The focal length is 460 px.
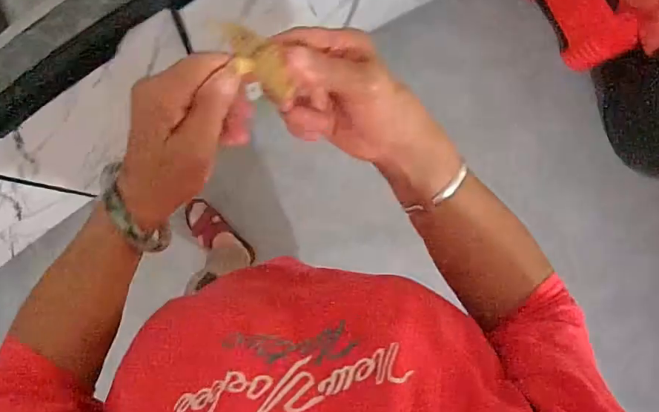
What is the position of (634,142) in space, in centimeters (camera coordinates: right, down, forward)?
(118.6, -25.6, 148.0)

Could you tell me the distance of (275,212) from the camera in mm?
1373

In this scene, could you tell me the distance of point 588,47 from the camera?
1399mm

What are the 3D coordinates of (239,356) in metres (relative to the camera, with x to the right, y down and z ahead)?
(-0.056, 0.096, 0.277)

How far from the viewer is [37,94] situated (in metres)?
0.53

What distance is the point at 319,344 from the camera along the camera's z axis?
288 mm

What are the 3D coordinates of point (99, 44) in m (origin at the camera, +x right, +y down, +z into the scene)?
(-0.310, -0.226, 0.543)

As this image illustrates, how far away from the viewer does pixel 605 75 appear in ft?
4.71

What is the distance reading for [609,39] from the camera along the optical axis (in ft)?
4.35

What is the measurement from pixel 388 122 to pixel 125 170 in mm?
176

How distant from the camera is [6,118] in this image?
520 mm

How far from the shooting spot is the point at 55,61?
0.52 meters

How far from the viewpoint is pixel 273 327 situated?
0.30 meters
